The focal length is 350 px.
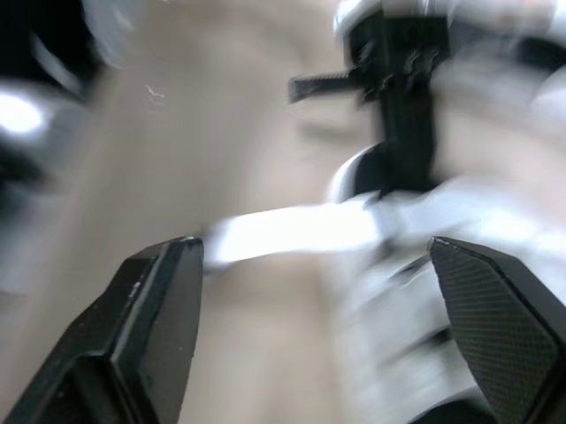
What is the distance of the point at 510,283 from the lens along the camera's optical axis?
6.8cm

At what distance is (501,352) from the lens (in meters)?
0.070

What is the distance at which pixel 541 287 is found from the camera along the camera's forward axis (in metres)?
0.067

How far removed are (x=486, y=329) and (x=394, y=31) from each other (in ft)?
0.516

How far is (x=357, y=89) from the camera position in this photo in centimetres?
19.8

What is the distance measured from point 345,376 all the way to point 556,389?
119mm

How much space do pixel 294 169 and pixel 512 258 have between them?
0.153 meters

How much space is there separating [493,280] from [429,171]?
0.111 meters

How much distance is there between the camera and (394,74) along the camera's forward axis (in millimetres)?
178

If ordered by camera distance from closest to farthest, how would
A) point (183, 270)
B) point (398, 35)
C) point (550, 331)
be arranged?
point (550, 331) < point (183, 270) < point (398, 35)

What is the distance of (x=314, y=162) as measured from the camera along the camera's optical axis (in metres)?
0.221

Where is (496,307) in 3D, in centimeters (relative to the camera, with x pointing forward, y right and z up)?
(7.1, 4.5, -2.0)

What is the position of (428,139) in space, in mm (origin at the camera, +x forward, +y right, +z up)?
(177, 76, 39)

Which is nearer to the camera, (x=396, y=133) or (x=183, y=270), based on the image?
(x=183, y=270)

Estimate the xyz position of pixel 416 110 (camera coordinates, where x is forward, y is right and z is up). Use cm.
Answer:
(17.9, 7.0, 5.4)

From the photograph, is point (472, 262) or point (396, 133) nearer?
point (472, 262)

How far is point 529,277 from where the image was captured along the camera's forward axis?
69 mm

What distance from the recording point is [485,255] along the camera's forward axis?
0.077m

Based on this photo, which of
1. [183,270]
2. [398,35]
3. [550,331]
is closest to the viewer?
[550,331]

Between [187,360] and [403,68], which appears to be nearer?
[187,360]

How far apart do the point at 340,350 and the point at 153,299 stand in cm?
12.9

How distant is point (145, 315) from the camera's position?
6.0 centimetres
